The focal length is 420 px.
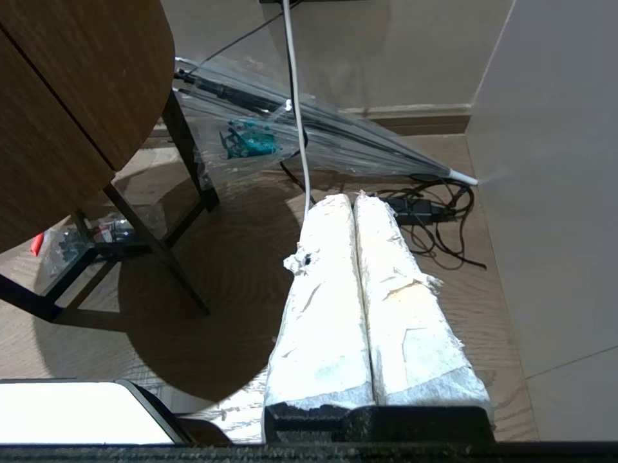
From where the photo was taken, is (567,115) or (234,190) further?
(234,190)

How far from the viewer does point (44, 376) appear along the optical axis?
732mm

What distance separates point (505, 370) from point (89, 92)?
704 millimetres

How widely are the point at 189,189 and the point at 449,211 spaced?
1.751 feet

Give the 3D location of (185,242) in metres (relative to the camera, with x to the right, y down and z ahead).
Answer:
(-0.245, 0.020, 0.820)

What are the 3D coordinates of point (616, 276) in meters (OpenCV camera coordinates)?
(0.332, 0.048, 0.435)

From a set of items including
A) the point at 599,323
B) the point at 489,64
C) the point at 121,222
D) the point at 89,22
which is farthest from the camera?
the point at 121,222

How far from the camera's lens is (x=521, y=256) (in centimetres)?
64.4

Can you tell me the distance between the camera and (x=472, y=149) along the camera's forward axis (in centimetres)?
81.8

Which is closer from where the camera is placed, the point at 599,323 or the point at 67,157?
the point at 67,157

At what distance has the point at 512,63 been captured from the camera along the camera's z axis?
2.085 feet

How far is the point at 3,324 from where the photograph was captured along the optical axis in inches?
30.18

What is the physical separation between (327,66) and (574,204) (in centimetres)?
44.8

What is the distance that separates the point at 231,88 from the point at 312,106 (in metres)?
0.152

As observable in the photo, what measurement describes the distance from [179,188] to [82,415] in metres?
0.521

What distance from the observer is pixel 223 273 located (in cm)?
79.3

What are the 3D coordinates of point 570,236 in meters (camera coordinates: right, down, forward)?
(0.330, 0.007, 0.511)

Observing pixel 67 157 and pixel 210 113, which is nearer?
pixel 67 157

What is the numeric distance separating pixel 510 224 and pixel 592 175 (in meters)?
0.222

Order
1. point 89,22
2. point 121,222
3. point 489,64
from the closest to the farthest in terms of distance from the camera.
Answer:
point 89,22
point 489,64
point 121,222

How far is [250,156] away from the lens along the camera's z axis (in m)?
0.754

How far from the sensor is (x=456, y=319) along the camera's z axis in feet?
2.371

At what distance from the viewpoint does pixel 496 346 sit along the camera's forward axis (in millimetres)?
698
